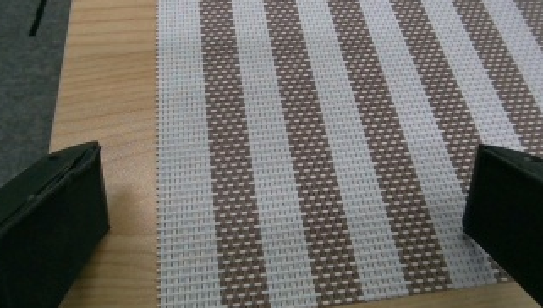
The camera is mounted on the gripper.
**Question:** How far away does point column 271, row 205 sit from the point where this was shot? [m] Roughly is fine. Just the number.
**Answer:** 0.10

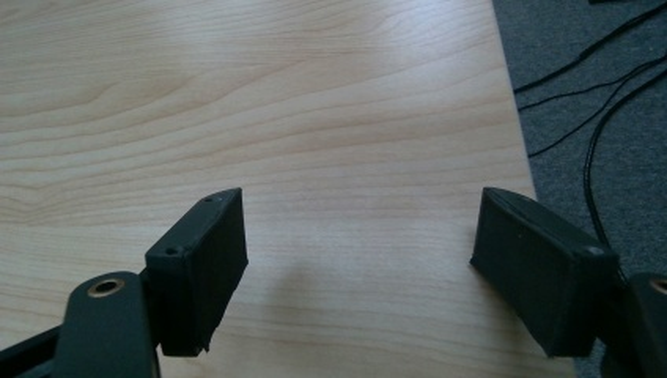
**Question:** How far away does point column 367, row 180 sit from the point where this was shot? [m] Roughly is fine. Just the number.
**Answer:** 0.13

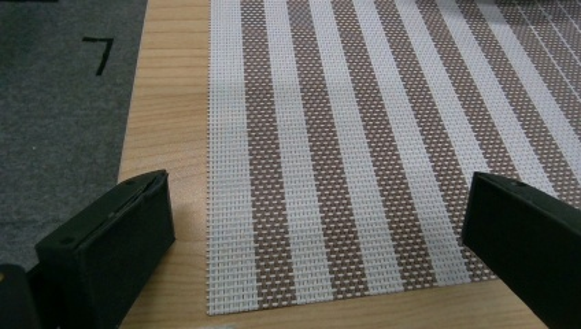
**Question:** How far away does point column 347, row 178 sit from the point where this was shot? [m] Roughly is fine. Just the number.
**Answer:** 0.11

